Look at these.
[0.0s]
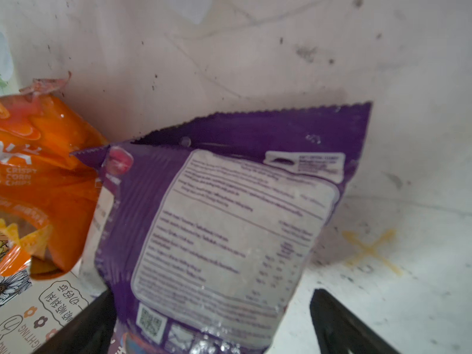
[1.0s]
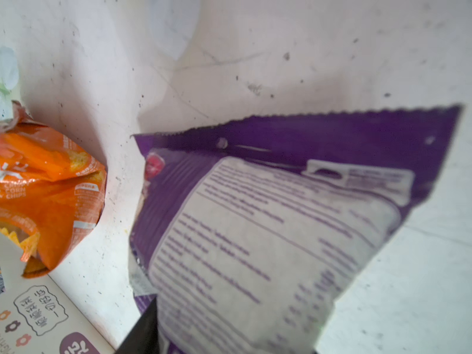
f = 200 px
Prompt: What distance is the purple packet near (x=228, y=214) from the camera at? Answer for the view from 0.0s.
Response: 0.069 m

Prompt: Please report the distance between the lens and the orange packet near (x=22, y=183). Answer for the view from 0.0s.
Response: 0.096 m

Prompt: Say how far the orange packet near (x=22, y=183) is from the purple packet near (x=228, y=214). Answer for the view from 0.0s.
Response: 0.118 m

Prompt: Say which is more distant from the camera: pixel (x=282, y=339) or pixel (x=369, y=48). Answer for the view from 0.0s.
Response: Pixel (x=282, y=339)

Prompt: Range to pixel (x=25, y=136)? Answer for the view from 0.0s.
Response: 0.096 m

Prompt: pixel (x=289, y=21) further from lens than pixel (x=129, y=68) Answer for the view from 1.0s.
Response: Nope

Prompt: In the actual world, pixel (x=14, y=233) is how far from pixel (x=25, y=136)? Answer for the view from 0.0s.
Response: 0.048 m

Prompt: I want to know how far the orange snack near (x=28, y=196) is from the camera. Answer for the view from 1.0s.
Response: 0.120 m

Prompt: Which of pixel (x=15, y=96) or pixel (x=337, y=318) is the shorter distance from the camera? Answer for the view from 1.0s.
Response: Pixel (x=337, y=318)

